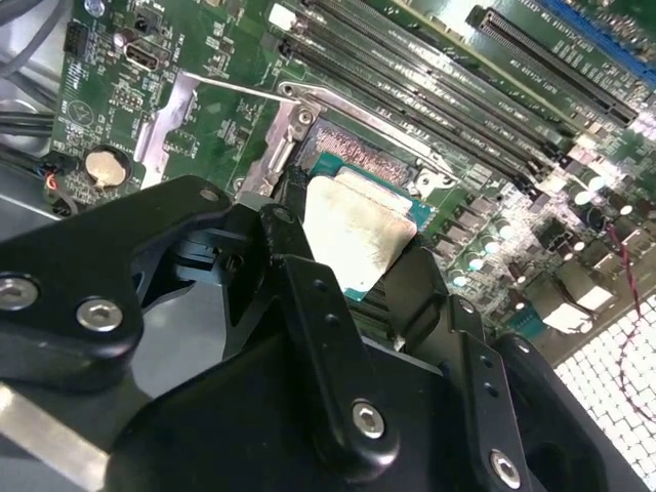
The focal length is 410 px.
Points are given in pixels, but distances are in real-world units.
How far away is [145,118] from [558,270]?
0.807ft

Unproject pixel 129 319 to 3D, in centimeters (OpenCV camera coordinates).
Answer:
(-3.0, 1.2, 6.2)

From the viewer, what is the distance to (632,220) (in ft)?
0.713

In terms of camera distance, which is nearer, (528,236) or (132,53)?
(132,53)

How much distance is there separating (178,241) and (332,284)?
40 mm

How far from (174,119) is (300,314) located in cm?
11.1

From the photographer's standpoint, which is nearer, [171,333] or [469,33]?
[469,33]

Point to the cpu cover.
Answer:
(169, 114)

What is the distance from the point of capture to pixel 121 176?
0.689 feet

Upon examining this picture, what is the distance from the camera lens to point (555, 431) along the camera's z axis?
0.306ft

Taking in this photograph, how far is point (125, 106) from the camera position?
195 mm

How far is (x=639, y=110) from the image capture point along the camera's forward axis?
0.192 metres

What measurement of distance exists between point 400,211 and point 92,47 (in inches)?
6.15

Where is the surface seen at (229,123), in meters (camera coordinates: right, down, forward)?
(-0.047, -0.059, 0.199)

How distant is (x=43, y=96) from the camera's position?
20.6 cm

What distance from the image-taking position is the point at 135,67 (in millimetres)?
185

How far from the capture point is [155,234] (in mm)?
82

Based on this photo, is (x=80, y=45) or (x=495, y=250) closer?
(x=80, y=45)
